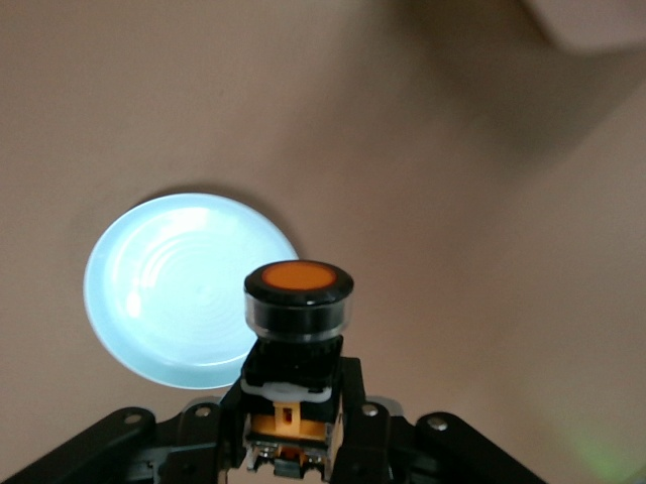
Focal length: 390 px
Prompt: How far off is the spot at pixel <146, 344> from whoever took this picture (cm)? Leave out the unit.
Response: 36.0

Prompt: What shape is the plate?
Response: The plate is round.

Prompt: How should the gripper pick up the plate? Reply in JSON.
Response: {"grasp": "pinch the rim", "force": "gentle", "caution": "keep it level while lifting"}

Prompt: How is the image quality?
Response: Soft and slightly blurry, with dim, uneven lighting.

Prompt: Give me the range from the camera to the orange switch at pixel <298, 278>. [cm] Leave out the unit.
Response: 12.8

